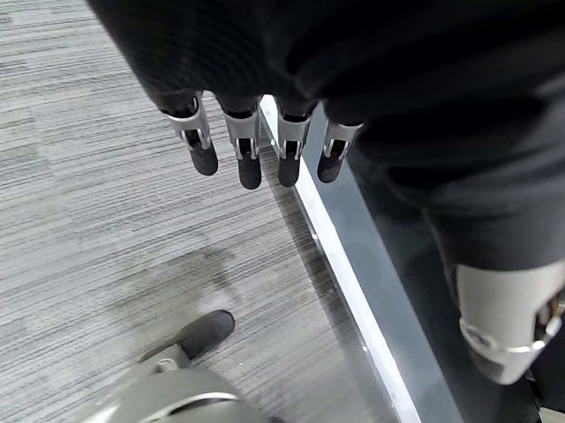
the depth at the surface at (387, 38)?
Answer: 1.9in
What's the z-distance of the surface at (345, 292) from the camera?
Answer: 17.8in
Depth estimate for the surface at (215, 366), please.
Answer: 19.6in
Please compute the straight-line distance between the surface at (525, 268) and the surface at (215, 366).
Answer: 20.8in
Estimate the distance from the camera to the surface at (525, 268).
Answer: 2.5in
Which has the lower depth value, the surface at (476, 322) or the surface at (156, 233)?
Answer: the surface at (476, 322)
